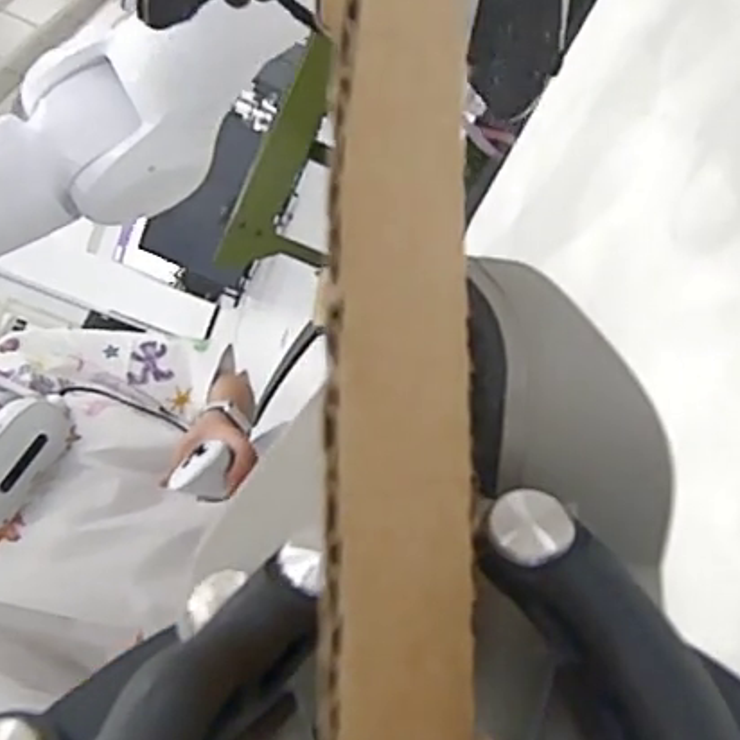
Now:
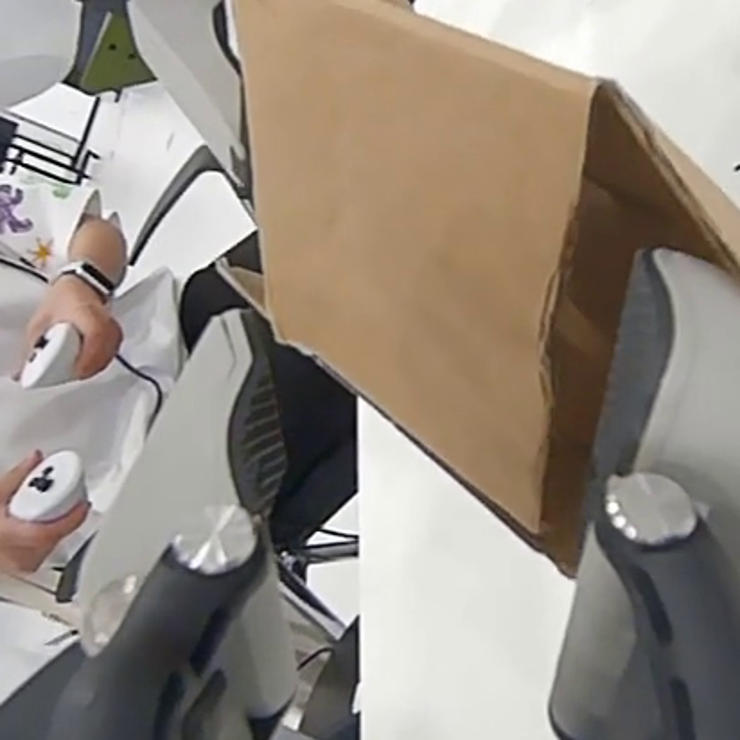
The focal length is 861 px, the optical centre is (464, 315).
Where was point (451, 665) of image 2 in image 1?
hidden
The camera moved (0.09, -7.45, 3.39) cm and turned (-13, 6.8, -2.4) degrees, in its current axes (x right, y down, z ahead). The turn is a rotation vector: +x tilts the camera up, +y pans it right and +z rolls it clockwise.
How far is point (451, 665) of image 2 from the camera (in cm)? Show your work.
Same point in image 1: hidden, so can't triangulate
Depth ≈ 36.9 cm
